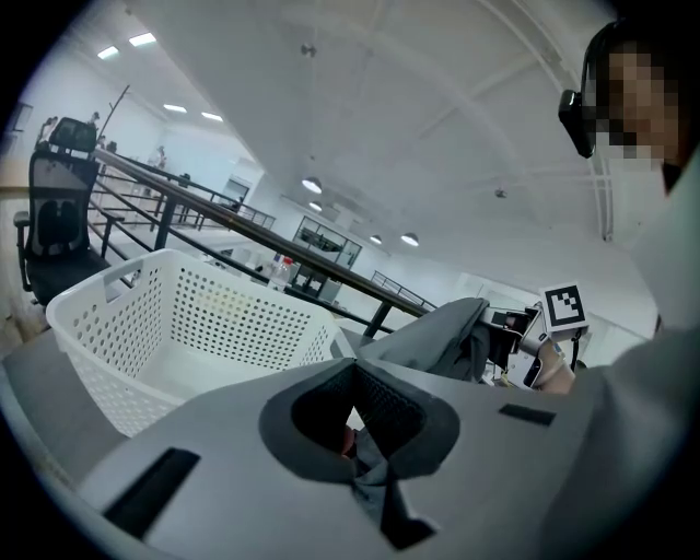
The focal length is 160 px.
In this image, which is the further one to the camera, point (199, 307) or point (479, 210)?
point (479, 210)

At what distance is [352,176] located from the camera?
4518 millimetres

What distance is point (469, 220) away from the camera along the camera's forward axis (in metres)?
3.800

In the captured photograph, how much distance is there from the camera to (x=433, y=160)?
9.125 ft

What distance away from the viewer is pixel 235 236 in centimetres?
421.9

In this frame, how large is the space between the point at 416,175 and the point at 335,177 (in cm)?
265.3

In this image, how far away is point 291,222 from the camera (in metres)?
6.793

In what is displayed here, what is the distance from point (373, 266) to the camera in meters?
7.781

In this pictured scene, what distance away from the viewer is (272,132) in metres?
2.715

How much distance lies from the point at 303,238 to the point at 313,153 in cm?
351.6

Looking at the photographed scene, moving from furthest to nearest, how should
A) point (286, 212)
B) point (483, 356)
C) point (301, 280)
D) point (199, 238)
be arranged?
point (301, 280) > point (286, 212) > point (199, 238) > point (483, 356)

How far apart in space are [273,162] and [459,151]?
14.649 ft

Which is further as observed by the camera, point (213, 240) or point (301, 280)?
point (301, 280)

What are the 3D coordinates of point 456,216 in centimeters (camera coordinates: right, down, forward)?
(287.7, -169.8, 399.2)

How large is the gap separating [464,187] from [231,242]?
6.021 metres

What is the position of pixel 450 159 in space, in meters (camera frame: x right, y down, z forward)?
(1.902, -2.310, 2.549)

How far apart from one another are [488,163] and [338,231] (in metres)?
5.688

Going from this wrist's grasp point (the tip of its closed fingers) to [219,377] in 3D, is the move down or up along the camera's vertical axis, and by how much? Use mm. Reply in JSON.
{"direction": "down", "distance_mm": 168}

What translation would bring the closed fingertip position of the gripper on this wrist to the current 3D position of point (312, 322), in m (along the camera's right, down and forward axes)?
(-0.100, 0.049, 0.255)

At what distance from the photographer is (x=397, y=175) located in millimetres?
3731

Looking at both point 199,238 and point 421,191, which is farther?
point 421,191

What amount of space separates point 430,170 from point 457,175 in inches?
23.80

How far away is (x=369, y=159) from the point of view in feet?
11.739

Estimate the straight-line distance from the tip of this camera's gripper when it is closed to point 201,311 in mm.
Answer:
342

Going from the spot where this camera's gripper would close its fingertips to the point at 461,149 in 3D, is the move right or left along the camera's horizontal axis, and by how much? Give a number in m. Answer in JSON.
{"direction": "right", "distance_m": 1.939}

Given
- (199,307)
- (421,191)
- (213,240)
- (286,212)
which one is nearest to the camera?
(199,307)

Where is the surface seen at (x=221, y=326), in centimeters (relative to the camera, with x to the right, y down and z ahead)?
(-27.0, 10.2, 28.3)
